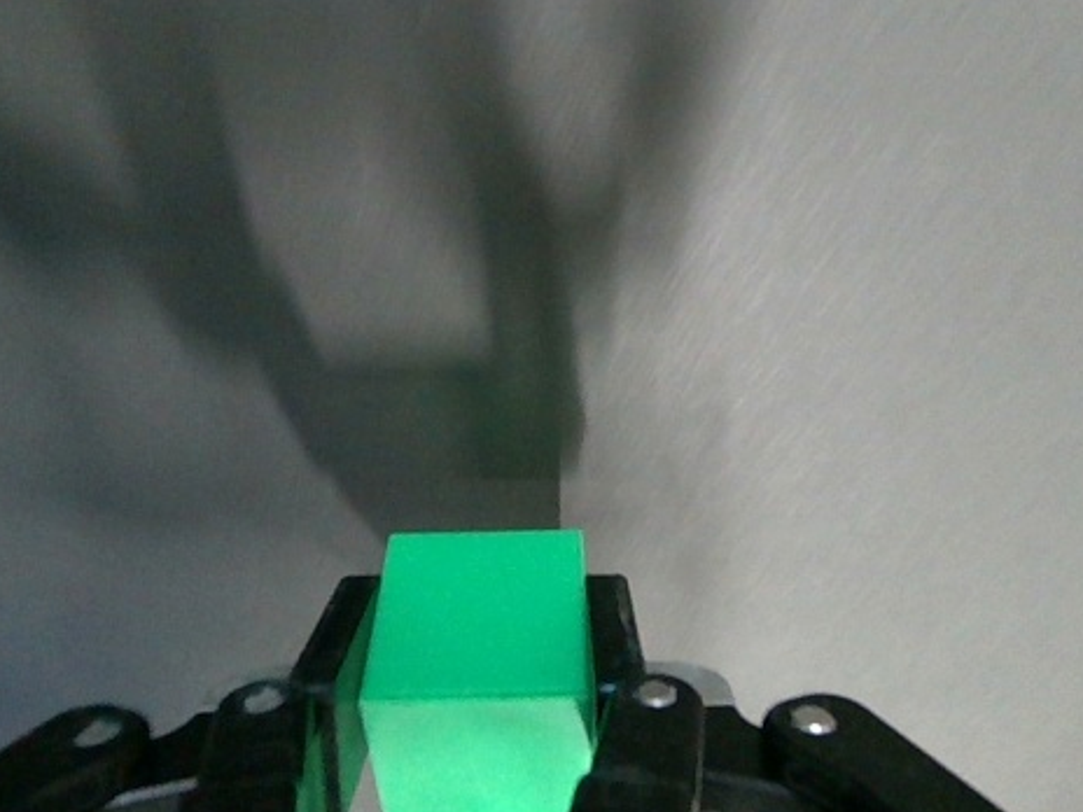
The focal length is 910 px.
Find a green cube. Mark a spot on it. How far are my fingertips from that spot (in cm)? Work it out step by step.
Where the fingertips would meet: at (485, 666), depth ≈ 16.4 cm
Green cube: at (479, 698), depth ≈ 13.1 cm
Forward = object depth - fingertip depth = 13.1 - 16.4 = -3.3 cm
Right of the fingertips ≈ 0.1 cm
Down from the fingertips ≈ -0.8 cm
Straight-line distance = √(forward² + right² + down²) = √((-3.3)² + 0.1² + (-0.8)²) = 3.4 cm
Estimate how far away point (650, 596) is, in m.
0.197
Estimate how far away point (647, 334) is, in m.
0.155
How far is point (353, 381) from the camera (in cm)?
16.1
